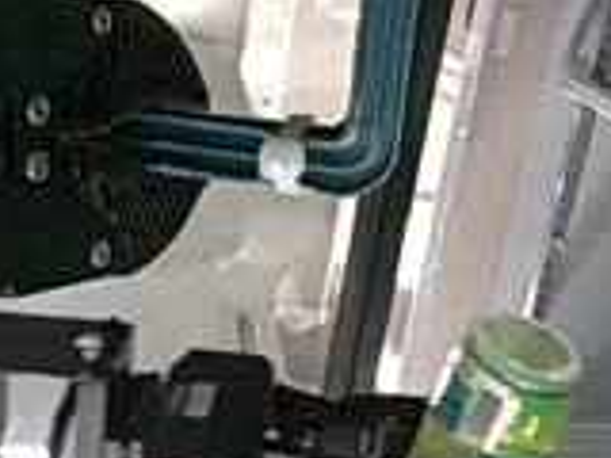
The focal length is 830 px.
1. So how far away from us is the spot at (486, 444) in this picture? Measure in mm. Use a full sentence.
The distance from the camera to the spot at (486, 444) is 339 mm.
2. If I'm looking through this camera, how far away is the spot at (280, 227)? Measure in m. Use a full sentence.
Seen from the camera, the spot at (280, 227) lies at a depth of 1.141 m.
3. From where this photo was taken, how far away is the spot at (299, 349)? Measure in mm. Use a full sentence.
Seen from the camera, the spot at (299, 349) lies at a depth of 1170 mm.
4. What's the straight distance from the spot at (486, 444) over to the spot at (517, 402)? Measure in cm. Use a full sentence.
As the crow flies, the spot at (486, 444) to the spot at (517, 402) is 2.2 cm.
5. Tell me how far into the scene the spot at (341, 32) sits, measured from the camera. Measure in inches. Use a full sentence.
Looking through the camera, the spot at (341, 32) is about 40.5 in away.
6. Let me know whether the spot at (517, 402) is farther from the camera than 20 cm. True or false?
true
